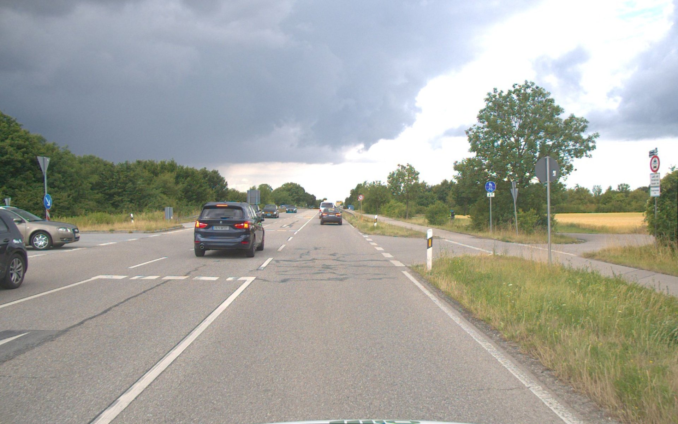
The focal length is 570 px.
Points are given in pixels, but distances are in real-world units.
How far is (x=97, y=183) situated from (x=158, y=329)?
183ft

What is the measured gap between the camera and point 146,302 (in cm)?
910

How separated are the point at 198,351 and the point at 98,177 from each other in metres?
55.7

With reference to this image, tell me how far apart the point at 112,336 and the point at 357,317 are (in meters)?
3.25

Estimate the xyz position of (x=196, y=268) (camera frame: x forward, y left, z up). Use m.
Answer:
(14.16, 3.68, -1.42)

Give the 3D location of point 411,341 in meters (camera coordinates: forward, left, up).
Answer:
(6.65, -0.78, -1.47)

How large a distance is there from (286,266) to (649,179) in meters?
13.6

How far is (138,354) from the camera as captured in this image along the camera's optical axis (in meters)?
6.00

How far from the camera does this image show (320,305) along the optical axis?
30.0 feet

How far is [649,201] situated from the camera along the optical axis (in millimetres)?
20431

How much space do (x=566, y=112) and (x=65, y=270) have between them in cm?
2879

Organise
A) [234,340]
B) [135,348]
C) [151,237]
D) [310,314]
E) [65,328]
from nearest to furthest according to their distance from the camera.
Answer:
[135,348] → [234,340] → [65,328] → [310,314] → [151,237]

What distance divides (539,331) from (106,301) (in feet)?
21.6

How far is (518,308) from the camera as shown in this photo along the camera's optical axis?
7.62 m

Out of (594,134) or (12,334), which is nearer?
(12,334)

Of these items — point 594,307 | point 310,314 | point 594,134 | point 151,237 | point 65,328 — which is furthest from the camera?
point 594,134

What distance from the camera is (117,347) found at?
626 cm

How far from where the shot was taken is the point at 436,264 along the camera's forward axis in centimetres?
1417

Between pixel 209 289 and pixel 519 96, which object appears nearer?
pixel 209 289

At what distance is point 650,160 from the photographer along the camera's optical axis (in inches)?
790

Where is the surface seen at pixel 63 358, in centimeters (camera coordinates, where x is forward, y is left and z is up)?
(575, 283, -144)

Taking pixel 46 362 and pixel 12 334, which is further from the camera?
pixel 12 334

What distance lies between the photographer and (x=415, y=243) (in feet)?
82.3
